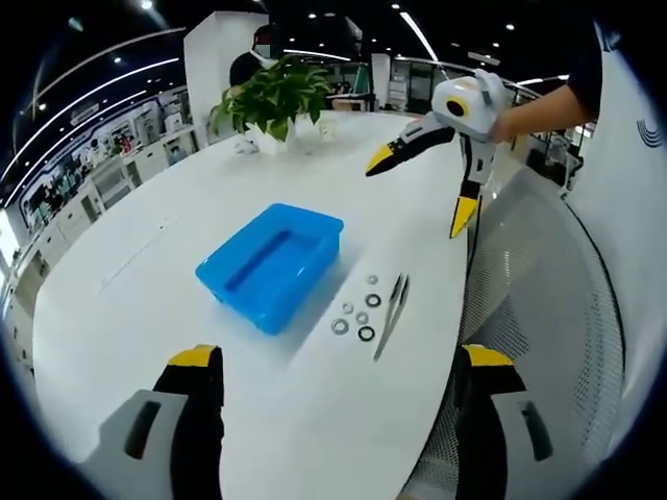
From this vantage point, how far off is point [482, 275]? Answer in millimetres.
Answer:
291
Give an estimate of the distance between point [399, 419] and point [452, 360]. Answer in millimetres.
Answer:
86
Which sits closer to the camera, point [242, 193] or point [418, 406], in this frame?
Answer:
point [418, 406]
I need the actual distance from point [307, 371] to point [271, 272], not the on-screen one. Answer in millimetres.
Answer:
144
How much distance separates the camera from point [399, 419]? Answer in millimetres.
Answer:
153
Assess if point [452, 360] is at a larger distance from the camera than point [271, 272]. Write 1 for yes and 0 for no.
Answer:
0
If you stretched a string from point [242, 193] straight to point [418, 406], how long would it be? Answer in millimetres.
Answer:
520
